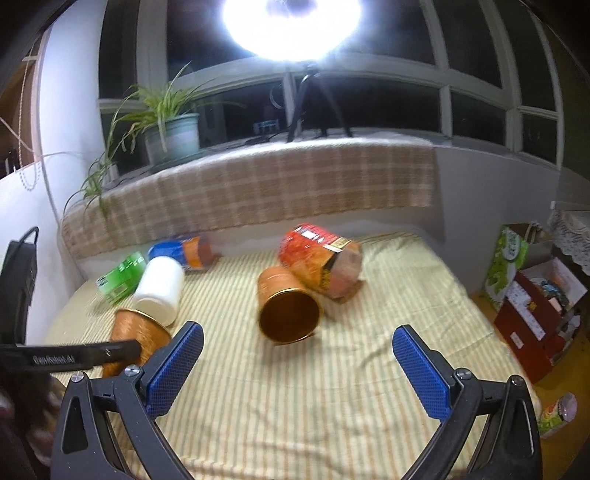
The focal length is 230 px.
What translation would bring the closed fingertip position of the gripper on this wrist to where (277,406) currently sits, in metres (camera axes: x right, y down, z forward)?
(-0.020, 0.108, 0.054)

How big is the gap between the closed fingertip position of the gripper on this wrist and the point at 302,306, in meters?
0.15

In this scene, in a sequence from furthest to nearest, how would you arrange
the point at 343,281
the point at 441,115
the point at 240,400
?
1. the point at 441,115
2. the point at 343,281
3. the point at 240,400

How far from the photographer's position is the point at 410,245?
1.246 ft

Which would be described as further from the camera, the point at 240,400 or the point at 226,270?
the point at 226,270

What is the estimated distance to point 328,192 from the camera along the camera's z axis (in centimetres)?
38.6

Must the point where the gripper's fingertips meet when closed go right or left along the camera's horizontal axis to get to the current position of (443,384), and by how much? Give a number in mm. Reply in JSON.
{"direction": "right", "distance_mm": 52}

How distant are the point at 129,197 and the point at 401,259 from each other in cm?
53.0

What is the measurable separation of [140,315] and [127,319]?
15 mm

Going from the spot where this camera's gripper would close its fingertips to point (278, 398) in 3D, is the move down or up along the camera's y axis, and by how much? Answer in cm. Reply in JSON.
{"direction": "down", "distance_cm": 10.3}

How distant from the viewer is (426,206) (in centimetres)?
38.9

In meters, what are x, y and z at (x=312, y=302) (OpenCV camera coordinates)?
(0.018, 0.052, 0.252)

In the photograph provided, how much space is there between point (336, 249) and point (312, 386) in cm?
15.7

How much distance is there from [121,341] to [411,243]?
0.45 meters

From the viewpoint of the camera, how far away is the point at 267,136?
3.360ft

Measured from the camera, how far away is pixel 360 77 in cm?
84.0

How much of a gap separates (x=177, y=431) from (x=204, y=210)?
357 millimetres

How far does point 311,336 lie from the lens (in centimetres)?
25.6

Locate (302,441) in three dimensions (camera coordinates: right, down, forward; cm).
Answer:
(0.5, 16.1, 15.0)

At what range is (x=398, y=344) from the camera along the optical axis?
0.325 ft

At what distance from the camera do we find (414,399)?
0.16 m

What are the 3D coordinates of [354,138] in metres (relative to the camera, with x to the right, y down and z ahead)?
(0.104, -0.212, 0.358)

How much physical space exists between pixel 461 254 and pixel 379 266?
33.2 cm

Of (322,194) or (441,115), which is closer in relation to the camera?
(322,194)

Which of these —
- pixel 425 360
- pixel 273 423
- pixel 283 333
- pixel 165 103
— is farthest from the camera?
pixel 165 103

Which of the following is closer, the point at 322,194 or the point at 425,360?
the point at 425,360

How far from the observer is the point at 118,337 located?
154 millimetres
